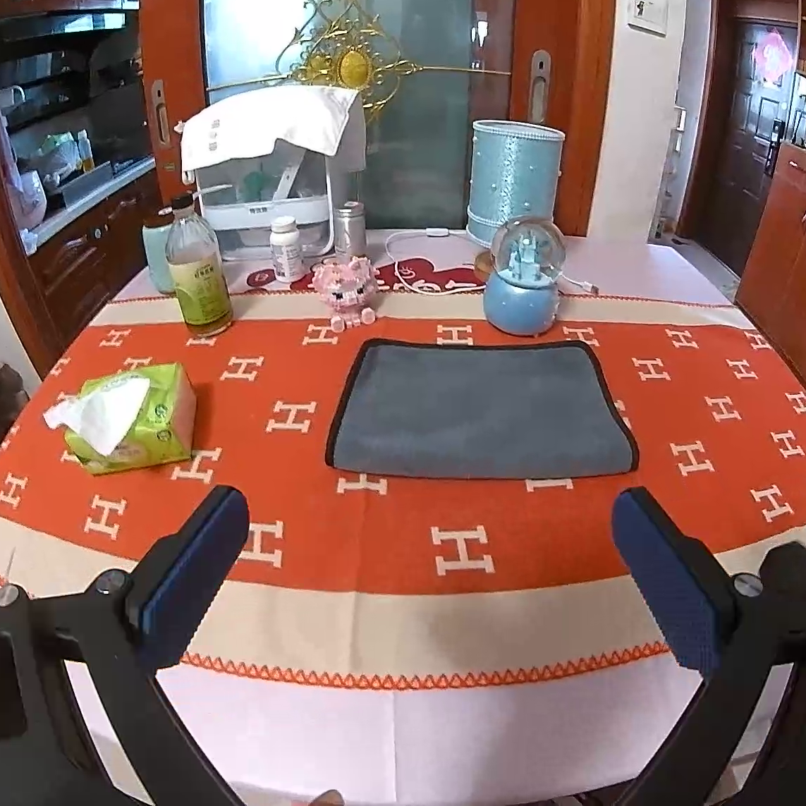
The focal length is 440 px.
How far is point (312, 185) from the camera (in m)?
0.660
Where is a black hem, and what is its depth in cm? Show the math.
Position in the image: (478, 412)
Edge pixels: (337, 408), (618, 410)
Apparent span = sqrt((618 - 337)^2 + (410 - 408)^2) = 281 px
Physical span: about 30.0 cm
Distance from the camera = focal length * physical span / apparent span = 440 * 30.0 / 281 = 47.0 cm
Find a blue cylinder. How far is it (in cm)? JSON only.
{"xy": [517, 179], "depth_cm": 55.4}
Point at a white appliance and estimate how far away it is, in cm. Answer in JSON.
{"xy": [273, 172], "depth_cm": 64.5}
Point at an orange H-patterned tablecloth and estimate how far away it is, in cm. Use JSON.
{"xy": [464, 546], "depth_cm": 33.8}
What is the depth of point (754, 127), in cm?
201.1
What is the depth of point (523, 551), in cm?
33.2
